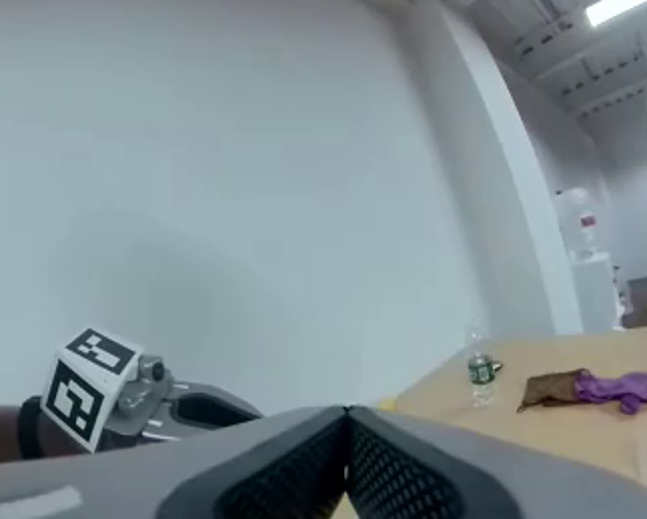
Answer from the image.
The depth of pixel 285,57 is 99.4 cm.
In this image, the depth of pixel 315,341 is roughly 83.4 cm.
Measured from the camera, pixel 559,425 is 46.4 cm away.
From where the picture was taken, pixel 91,441 is about 17.7 cm away.
Between pixel 551,325 and pixel 555,107, the object deeper in the scene is pixel 555,107.
The depth of pixel 367,225 is 102.1 cm.
